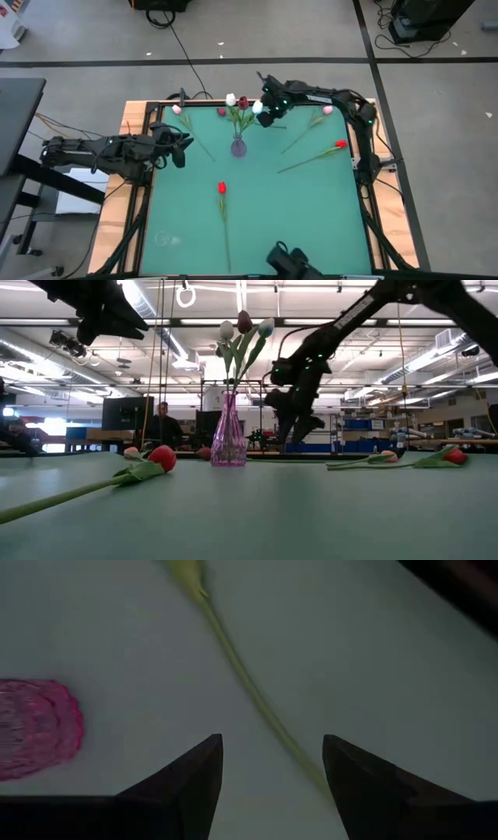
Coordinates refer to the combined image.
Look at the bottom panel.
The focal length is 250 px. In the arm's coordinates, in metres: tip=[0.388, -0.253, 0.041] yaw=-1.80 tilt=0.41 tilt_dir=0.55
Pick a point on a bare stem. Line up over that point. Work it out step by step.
Bare stem: at (249, 684)
Going straight down, the gripper lands at: (290, 727)
Offset right in the picture: about -0.025 m
Offset up in the picture: about 0.026 m
Picture right, in the arm's axes = (cos(yaw), sin(yaw)) = (cos(-1.80), sin(-1.80)) = (-0.227, -0.974)
Picture up, in the arm's axes = (-sin(yaw), cos(yaw)) = (0.974, -0.227)
Move = offset right * picture right + offset up * picture up = -0.025 * (-0.227, -0.974) + 0.026 * (0.974, -0.227) = (0.031, 0.018) m
New position = tip + move = (0.388, -0.253) + (0.031, 0.018) = (0.419, -0.235) m
Distance to move = sqrt(0.031^2 + 0.018^2) = 0.036 m
Lined up before the move (within 0.02 m)? 0.036 >= 0.02, so no
